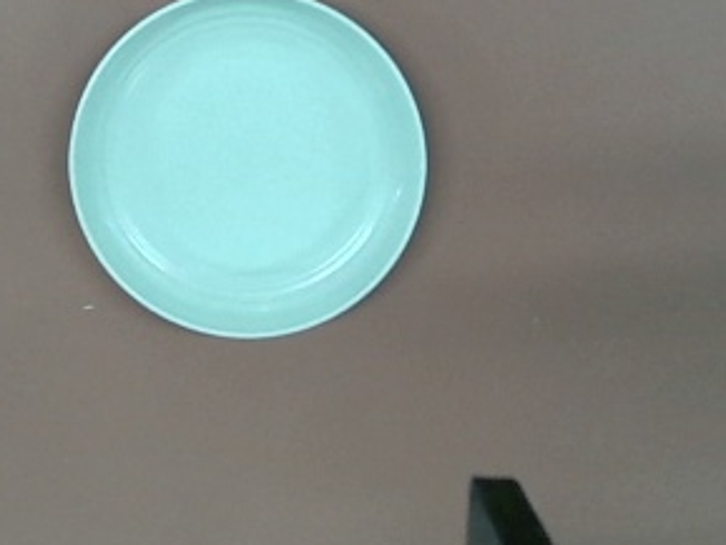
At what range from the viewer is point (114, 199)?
1.792ft

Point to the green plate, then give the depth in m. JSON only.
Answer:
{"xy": [249, 161], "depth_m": 0.553}

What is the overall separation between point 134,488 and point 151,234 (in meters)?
0.166

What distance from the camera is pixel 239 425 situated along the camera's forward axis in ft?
1.990

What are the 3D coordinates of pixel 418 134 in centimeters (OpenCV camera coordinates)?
(3.0, -7.7, 54.0)

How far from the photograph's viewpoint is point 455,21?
0.542 metres

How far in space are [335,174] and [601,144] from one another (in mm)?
154

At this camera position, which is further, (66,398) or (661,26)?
(66,398)

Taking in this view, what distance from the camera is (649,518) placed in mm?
646

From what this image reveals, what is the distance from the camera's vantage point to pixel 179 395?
0.598 metres

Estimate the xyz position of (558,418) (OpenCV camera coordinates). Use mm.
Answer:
(116, 86, 621)

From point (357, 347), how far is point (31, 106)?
24.0 cm

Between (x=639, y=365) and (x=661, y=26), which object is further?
(x=639, y=365)

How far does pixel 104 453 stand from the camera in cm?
60.5

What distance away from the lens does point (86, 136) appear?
0.524 m

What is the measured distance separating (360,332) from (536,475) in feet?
0.470

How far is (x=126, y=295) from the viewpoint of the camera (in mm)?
575

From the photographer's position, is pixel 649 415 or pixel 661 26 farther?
pixel 649 415
